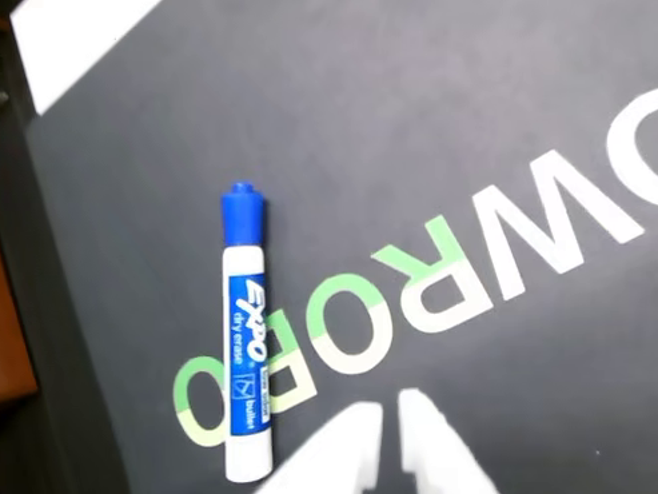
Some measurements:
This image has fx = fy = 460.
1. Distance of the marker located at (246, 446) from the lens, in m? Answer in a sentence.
Along the camera's viewing axis, the marker located at (246, 446) is 0.185 m out.
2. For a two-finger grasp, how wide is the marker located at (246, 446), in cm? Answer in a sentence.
The marker located at (246, 446) measures 1.6 cm across.
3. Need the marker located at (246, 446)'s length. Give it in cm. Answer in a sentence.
The longest visible dimension of the marker located at (246, 446) is 12.2 cm.
